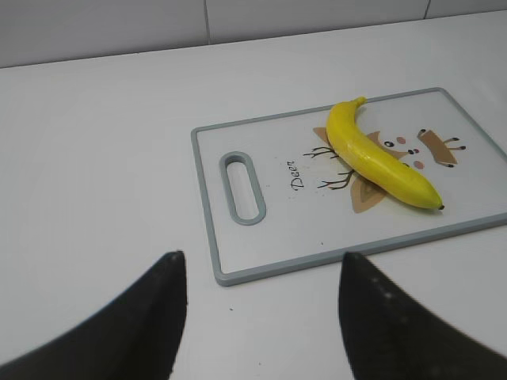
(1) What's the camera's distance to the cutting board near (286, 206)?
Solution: The range from the camera to the cutting board is 43 centimetres.
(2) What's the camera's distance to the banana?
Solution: The range from the camera to the banana is 44 centimetres.
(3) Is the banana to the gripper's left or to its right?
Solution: For alignment with the banana, the direction of travel is right.
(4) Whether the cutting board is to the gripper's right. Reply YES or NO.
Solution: YES
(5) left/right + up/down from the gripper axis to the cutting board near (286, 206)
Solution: The alignment correction needed for the cutting board near (286, 206) in the gripper frame is 3 centimetres to the right and 11 centimetres down.
